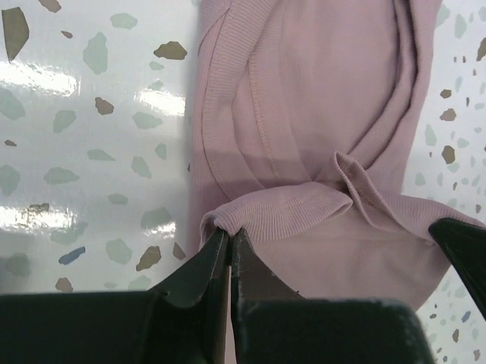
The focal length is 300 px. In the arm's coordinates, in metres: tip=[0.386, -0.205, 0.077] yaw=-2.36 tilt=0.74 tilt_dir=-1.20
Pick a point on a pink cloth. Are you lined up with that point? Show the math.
Pink cloth: pixel (313, 86)
Spot straight below the gripper: (208, 209)
Offset right in the image ≈ 0.079 m
Offset up in the image ≈ 0.082 m
Image right, in the arm's axes = (cos(yaw), sin(yaw)) = (cos(-2.36), sin(-2.36)) = (-0.710, -0.704)
Image up, in the arm's axes = (-sin(yaw), cos(yaw)) = (0.704, -0.710)
Move = offset right * image right + offset up * image up = 0.079 * (-0.710, -0.704) + 0.082 * (0.704, -0.710) = (0.002, -0.114) m
Goal = tip + move = (0.386, -0.205) + (0.002, -0.114) = (0.388, -0.319) m
Length of the move = sqrt(0.002^2 + (-0.114)^2) = 0.114 m
Lined up (within 0.02 m)? 0.114 >= 0.02, so no
